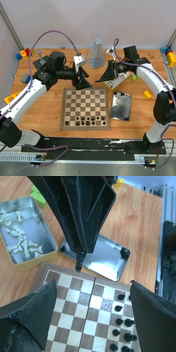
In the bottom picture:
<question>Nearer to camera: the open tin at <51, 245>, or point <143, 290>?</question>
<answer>point <143, 290></answer>
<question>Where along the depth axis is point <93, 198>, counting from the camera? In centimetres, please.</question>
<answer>18.2</answer>
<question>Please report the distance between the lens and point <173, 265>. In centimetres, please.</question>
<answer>50.5</answer>
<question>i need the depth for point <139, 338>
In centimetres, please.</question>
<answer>11.7</answer>
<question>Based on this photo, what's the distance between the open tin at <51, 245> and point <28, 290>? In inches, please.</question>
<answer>5.5</answer>
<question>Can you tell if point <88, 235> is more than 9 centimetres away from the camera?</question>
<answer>yes</answer>
